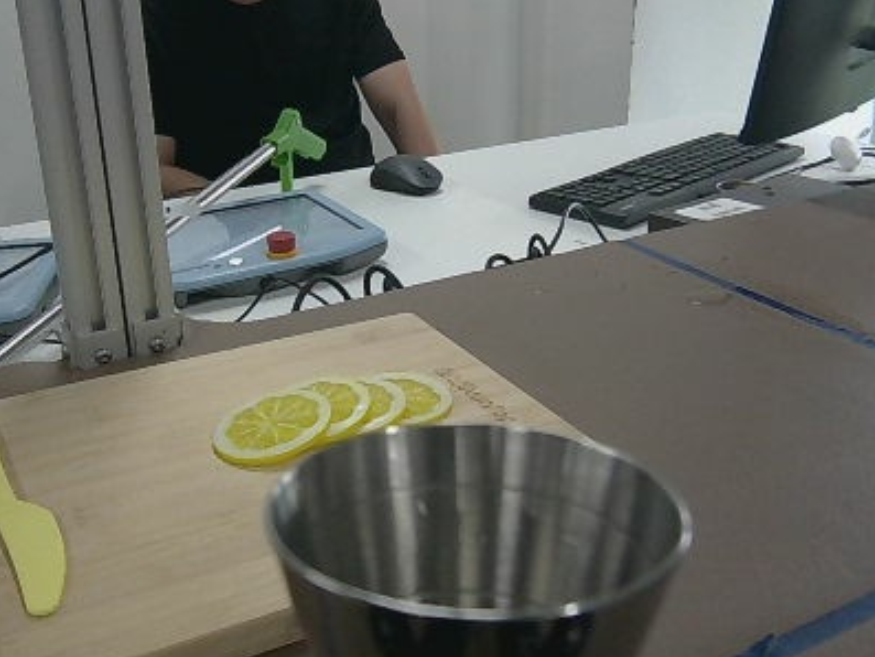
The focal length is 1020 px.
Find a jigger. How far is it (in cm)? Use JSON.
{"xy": [552, 565], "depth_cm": 20.4}
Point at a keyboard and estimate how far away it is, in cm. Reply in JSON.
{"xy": [675, 175], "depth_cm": 130.2}
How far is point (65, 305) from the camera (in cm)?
59.7
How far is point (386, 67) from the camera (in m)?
1.751
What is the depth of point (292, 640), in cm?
38.6
